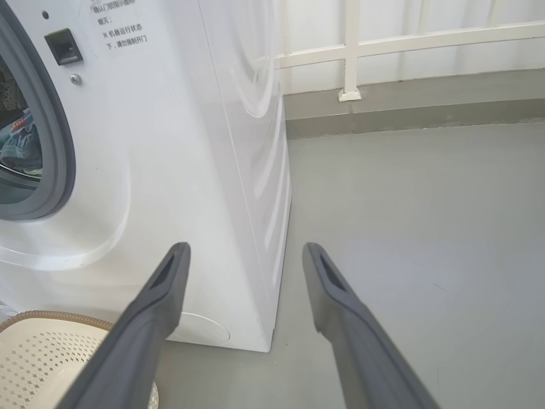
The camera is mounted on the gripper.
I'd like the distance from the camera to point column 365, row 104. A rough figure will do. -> Somewhere near 85 centimetres.
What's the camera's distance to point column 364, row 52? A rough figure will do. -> Roughly 81 centimetres.
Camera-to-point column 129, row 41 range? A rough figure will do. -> It's about 15 centimetres away.
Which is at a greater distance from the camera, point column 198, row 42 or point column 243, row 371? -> Point column 243, row 371 is further.
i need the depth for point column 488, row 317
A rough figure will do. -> Approximately 43 centimetres.
